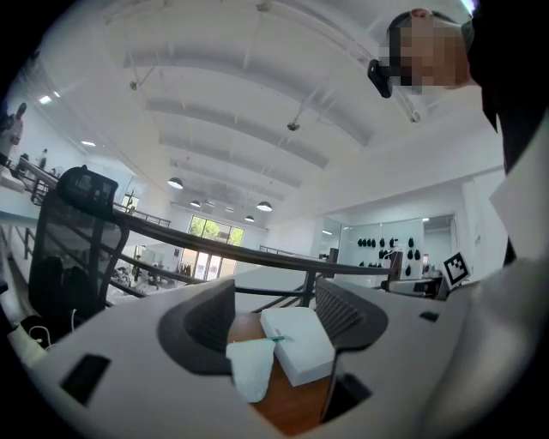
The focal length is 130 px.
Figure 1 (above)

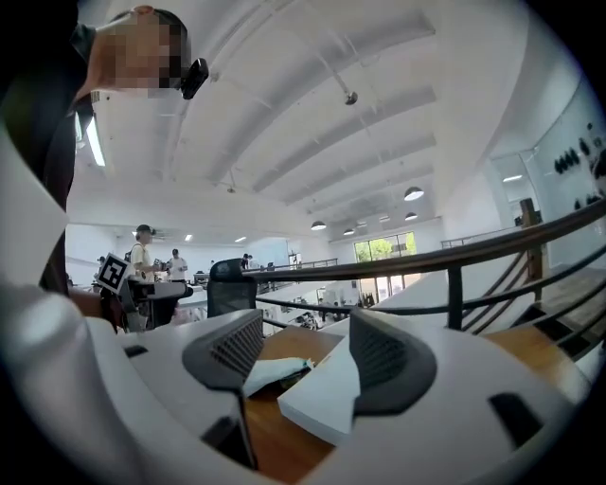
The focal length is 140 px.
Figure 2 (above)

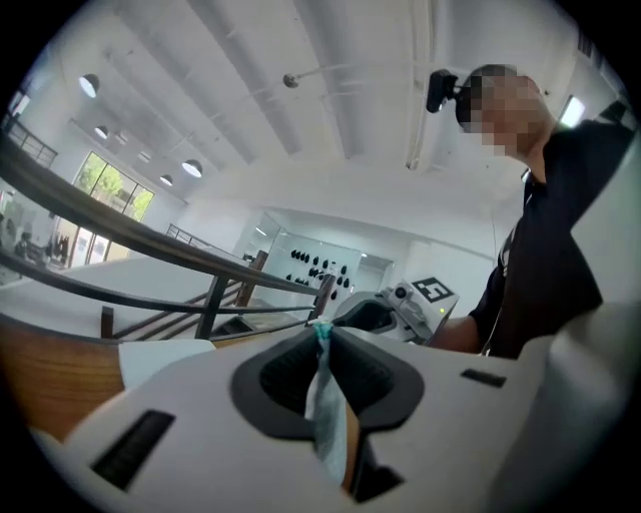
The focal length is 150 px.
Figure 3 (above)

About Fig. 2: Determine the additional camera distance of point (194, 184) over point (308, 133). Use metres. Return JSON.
{"value_m": 0.56}
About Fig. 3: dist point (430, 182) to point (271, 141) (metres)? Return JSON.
{"value_m": 3.48}
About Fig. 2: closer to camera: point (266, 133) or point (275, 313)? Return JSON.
{"value": "point (266, 133)"}
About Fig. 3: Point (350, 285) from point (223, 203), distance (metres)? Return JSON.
{"value_m": 4.24}
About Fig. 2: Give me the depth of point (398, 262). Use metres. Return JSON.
{"value_m": 0.53}
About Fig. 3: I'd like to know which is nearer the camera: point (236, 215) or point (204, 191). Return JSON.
{"value": "point (236, 215)"}
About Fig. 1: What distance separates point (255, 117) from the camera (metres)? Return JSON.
{"value_m": 2.60}
